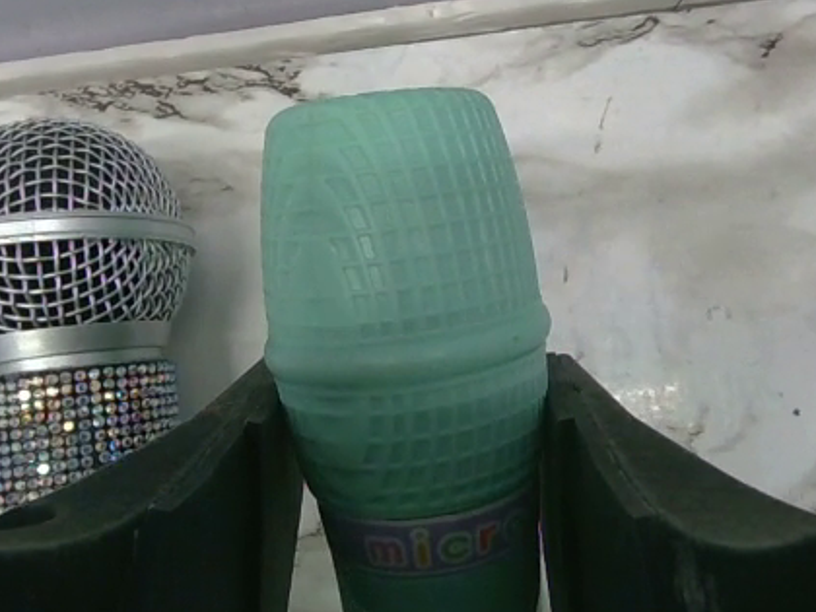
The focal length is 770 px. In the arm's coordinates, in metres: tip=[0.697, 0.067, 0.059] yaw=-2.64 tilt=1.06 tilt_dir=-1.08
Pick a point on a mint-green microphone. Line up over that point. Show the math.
Mint-green microphone: at (407, 315)
Spot straight below the gripper: (422, 371)
Gap right in the image ≈ 0.000 m
Gap up in the image ≈ 0.004 m
Image right, in the arm's axes = (cos(yaw), sin(yaw)) = (cos(-2.64), sin(-2.64)) = (-0.877, -0.481)
Image up, in the arm's axes = (-sin(yaw), cos(yaw)) = (0.481, -0.877)
Move = gap right × image right + gap up × image up = 0.000 × (-0.877, -0.481) + 0.004 × (0.481, -0.877) = (0.002, -0.004) m
Goal = tip + move = (0.697, 0.067) + (0.002, -0.004) = (0.699, 0.063) m
Length of the move = √(0.002² + (-0.004)²) = 0.004 m
Lined up to begin with (within 0.02 m)? 0.004 < 0.02, so yes
